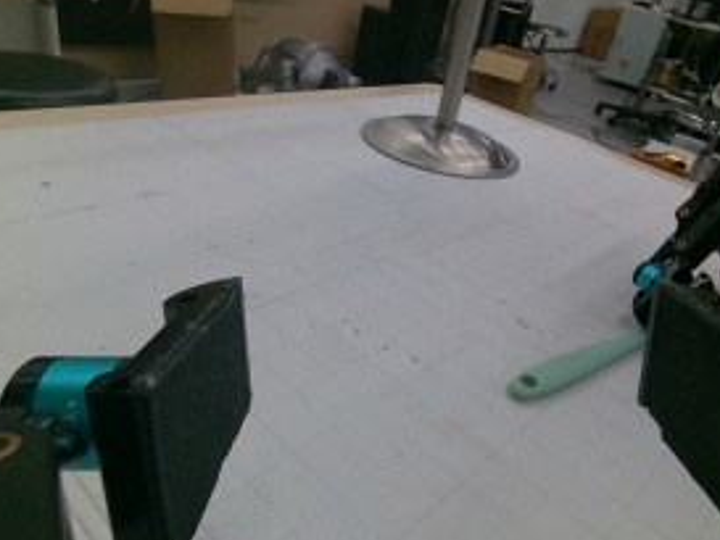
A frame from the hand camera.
Query: Give the 3D distance separating the table seen at (96,235) and the mint-green handle seen at (576,367). In mm, please. Return JSON.
Result: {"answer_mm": 251}
Query: Calculate the distance from the spot at pixel (396,296) to the spot at pixel (697,25). In mm, please. Return JSON.
Result: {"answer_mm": 3643}
Query: Estimate the distance that separates the spot at pixel (652,56) and the spot at pixel (278,238). In mm, please. Return JSON.
Result: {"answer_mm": 3749}
